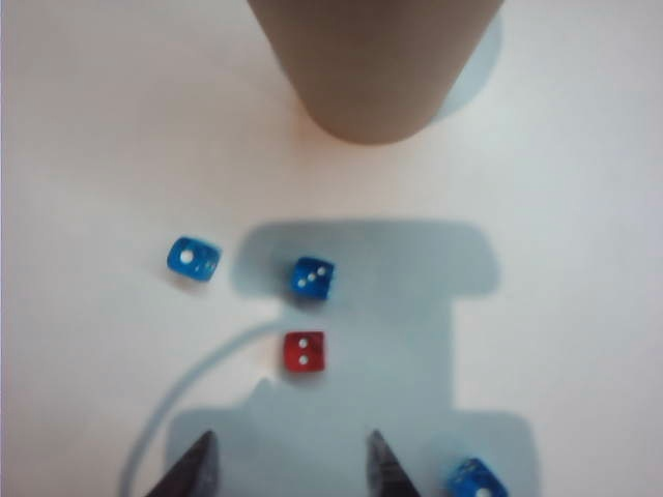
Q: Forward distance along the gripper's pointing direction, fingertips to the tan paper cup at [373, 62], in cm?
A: approx. 4.8 cm
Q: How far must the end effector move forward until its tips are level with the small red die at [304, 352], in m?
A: approx. 0.041 m
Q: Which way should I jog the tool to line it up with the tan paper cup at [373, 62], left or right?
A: right
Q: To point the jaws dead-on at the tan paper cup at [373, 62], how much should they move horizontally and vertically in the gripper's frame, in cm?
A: right: 1.6 cm, then up: 6.2 cm
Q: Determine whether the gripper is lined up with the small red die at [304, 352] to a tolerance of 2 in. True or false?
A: true
